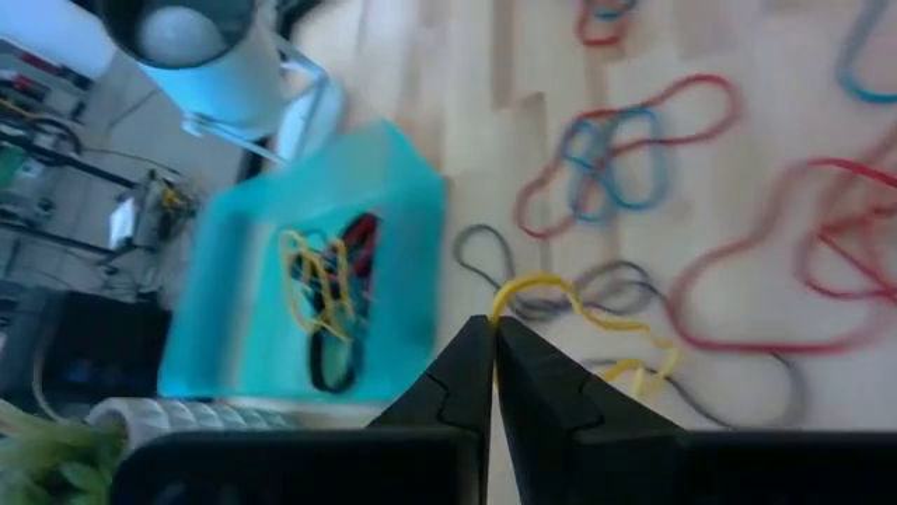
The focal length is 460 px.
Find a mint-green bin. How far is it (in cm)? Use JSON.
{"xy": [238, 341], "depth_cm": 45.0}
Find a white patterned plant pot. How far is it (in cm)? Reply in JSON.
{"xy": [150, 418], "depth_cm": 27.3}
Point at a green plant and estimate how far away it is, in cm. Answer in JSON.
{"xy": [60, 455], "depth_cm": 25.5}
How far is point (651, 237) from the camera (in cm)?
24.5
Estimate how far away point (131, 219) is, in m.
2.850
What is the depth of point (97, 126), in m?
4.685
